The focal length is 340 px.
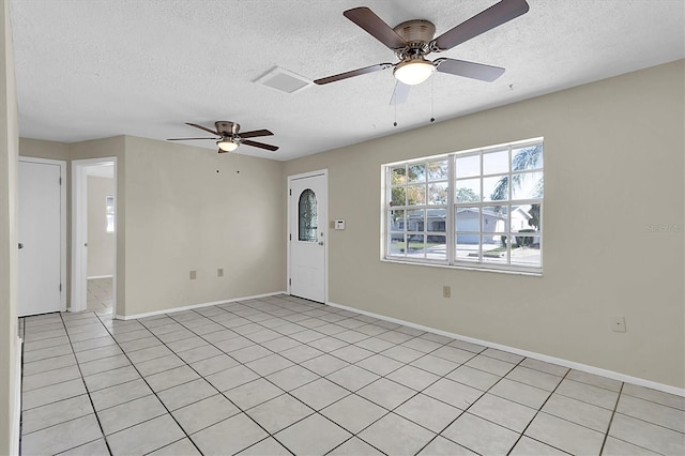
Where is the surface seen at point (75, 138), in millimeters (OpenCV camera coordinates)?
(-3623, -1213, 4551)

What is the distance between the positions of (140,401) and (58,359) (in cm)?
139

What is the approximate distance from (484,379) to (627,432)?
893 millimetres

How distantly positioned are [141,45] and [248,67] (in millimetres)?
695

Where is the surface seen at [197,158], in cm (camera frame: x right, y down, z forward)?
(-218, -104, 504)

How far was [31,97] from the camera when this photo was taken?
122 inches

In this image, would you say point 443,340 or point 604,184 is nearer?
point 604,184

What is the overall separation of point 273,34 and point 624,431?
127 inches

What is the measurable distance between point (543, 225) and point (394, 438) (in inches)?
89.3

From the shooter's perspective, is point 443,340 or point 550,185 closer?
point 550,185

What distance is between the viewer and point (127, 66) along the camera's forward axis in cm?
250

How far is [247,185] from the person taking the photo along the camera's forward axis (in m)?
5.65

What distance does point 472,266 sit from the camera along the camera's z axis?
3.62 meters

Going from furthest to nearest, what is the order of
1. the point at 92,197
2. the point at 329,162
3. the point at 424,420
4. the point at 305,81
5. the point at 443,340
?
the point at 92,197
the point at 329,162
the point at 443,340
the point at 305,81
the point at 424,420

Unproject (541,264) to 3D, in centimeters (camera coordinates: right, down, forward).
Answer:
(186, 35, 315)

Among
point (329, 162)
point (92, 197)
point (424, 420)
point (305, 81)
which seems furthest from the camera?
point (92, 197)

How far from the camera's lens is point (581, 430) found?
2.03 metres

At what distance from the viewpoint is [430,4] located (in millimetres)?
1820

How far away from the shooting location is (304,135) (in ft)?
14.3

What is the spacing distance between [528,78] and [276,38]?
1998 mm

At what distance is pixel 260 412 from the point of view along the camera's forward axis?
7.30 feet

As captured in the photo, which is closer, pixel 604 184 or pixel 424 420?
pixel 424 420

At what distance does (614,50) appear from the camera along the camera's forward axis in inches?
90.0
